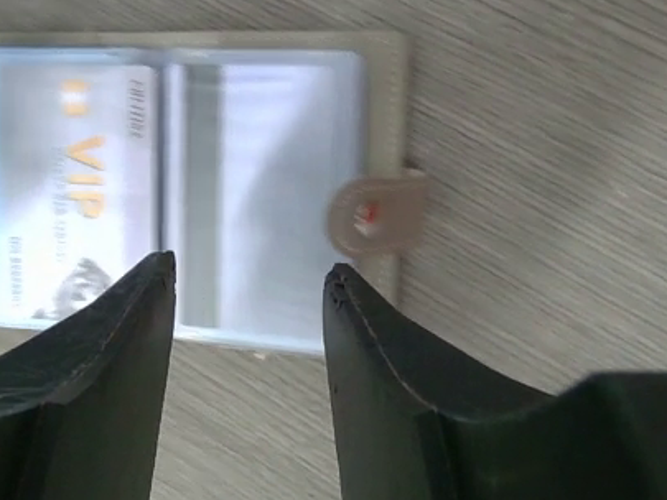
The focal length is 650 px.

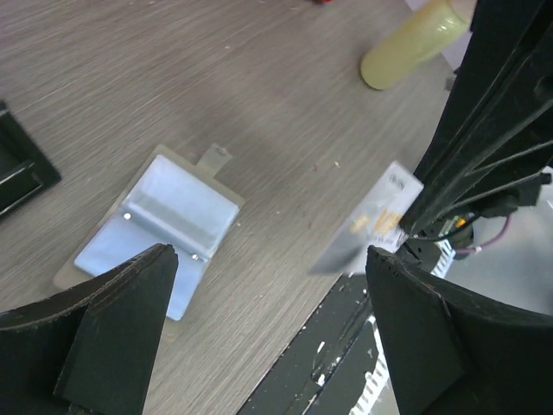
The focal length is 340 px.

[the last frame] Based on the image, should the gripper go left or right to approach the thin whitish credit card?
right

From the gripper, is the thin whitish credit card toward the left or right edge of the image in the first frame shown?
left

